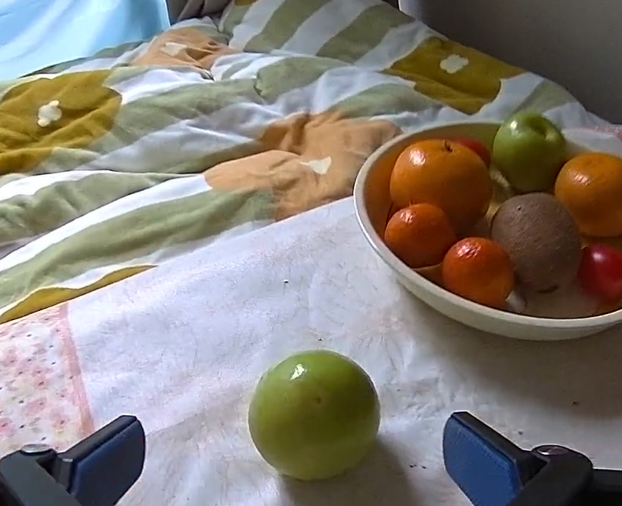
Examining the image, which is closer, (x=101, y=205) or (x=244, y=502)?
(x=244, y=502)

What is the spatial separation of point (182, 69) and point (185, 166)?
0.225 m

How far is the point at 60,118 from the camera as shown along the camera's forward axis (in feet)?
2.706

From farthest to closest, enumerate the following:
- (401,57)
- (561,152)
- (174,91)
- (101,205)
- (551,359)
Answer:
(401,57) > (174,91) > (101,205) > (561,152) > (551,359)

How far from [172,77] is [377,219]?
645mm

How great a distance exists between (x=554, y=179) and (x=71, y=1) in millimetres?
1328

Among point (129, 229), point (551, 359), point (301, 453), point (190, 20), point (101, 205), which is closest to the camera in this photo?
point (301, 453)

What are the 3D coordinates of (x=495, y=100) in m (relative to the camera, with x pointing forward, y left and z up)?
(0.810, -0.286, 0.240)

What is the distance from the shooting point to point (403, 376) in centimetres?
26.4

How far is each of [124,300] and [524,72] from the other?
2.516 feet

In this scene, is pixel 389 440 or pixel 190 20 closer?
pixel 389 440

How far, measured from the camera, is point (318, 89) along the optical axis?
2.766 ft

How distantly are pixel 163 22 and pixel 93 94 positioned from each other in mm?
623

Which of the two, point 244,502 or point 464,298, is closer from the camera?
point 244,502

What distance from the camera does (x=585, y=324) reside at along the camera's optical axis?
0.771ft

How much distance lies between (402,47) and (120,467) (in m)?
1.003

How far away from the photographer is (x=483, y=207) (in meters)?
0.313

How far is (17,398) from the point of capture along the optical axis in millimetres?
262

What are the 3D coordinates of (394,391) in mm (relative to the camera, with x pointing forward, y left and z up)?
(258, -40, -66)

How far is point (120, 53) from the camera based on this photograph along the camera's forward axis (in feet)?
3.730

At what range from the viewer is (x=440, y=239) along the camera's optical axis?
0.286 metres

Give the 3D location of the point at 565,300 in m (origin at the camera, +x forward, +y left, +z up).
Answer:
(0.285, -0.141, -0.024)

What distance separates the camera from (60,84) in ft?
2.844
